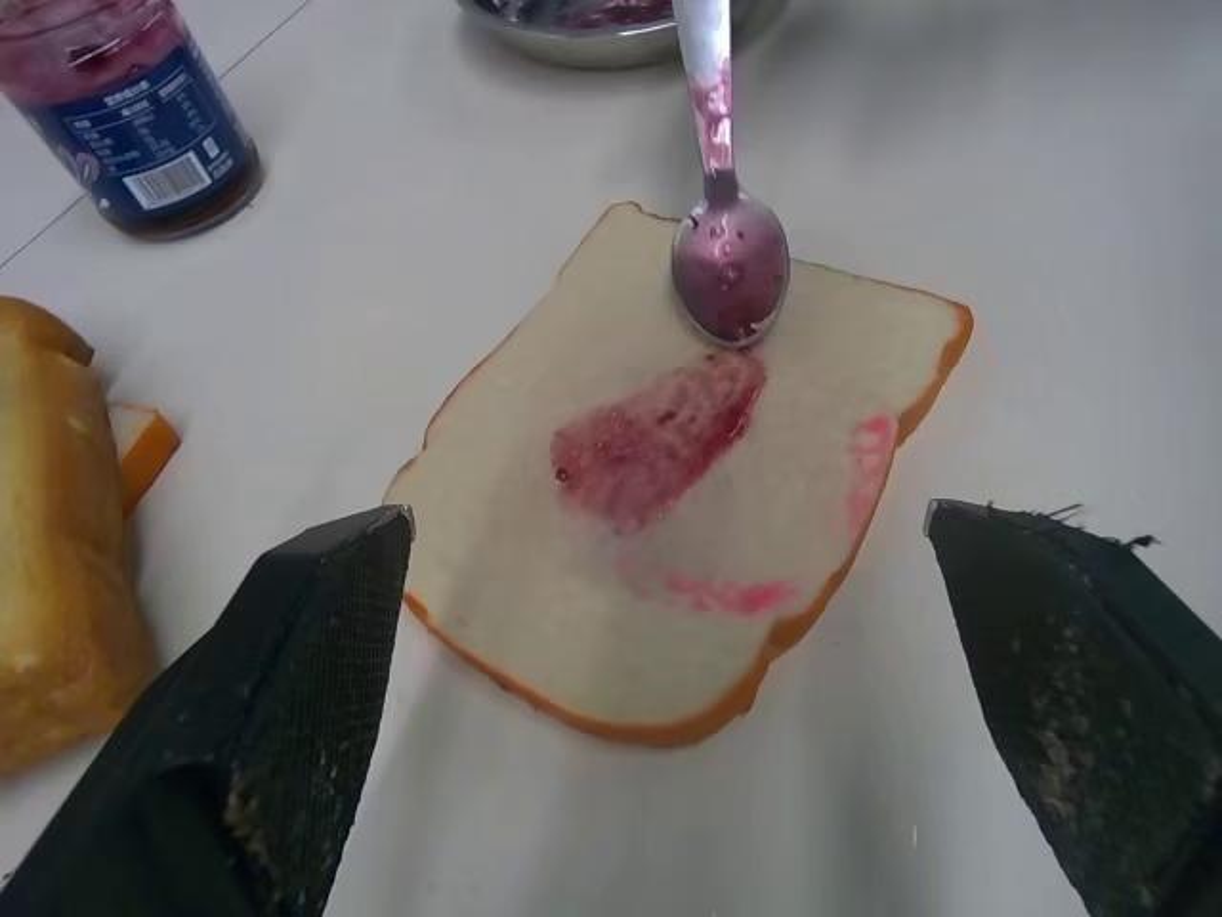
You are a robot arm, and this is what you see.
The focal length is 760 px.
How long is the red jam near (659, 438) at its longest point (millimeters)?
Maybe 50 mm.

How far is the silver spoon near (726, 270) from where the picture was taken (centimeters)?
The camera is 17.9 cm from the silver spoon near (726, 270).

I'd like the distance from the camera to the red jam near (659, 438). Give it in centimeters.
Close to 17.3 cm.

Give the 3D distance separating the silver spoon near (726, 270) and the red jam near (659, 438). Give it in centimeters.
My estimate is 4.4 cm.

